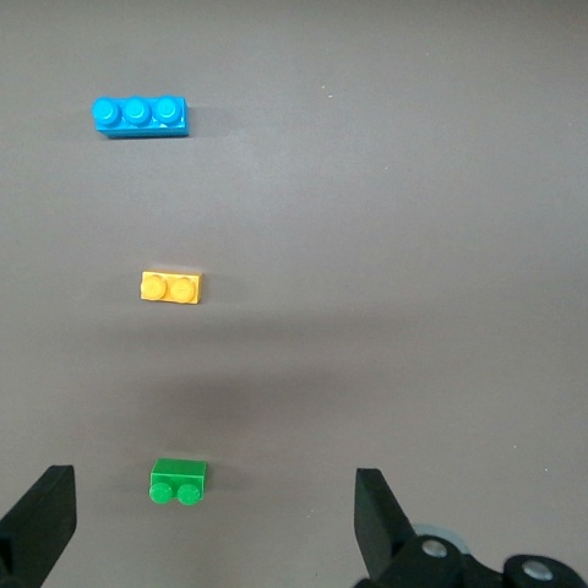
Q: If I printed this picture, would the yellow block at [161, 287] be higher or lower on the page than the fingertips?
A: Higher
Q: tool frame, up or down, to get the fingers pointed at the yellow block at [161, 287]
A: Up
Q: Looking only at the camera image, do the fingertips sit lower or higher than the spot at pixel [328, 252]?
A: Lower
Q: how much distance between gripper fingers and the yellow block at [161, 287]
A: About 370 millimetres
